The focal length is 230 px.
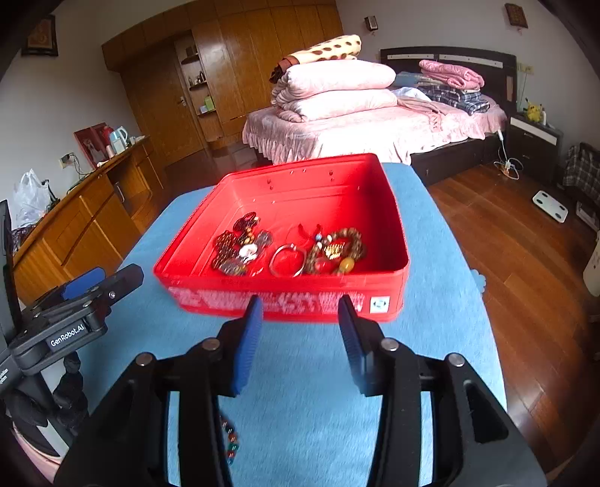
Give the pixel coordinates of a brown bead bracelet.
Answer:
(339, 249)

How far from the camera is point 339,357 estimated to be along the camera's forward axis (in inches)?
6.94

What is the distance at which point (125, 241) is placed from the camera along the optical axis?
1.059 meters

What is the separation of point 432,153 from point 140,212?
1908 mm

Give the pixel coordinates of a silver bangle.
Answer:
[288, 260]

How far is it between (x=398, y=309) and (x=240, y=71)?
11.606 ft

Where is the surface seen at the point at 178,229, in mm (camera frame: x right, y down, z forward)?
(-240, -33, 408)

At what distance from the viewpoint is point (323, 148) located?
34.88 inches

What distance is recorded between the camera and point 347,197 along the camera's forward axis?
1.155 ft

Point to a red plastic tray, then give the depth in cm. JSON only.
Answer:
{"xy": [285, 302], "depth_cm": 18.8}

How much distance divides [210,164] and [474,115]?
9.620ft

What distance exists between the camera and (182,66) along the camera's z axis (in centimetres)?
228.1

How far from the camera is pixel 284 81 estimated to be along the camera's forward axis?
0.962 meters

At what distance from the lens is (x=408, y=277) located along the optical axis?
8.63 inches

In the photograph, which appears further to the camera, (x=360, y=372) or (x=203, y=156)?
(x=203, y=156)

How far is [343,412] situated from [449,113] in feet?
5.016

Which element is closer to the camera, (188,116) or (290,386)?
(290,386)

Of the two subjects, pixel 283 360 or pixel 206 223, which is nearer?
pixel 283 360

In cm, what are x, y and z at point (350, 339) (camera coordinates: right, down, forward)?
(2.0, 3.9, 8.7)

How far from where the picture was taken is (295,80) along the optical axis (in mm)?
878
